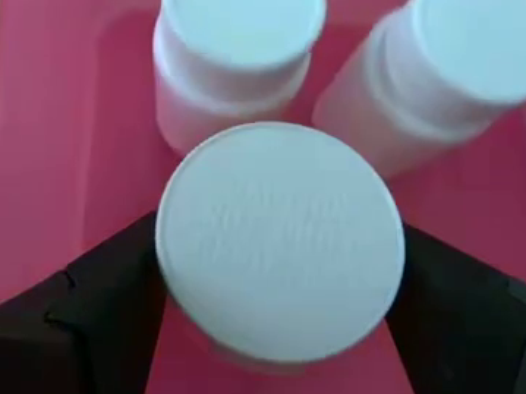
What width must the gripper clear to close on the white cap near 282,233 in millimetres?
41 mm
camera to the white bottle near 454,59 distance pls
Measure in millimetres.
110 mm
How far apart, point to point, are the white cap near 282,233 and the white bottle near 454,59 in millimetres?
63 mm
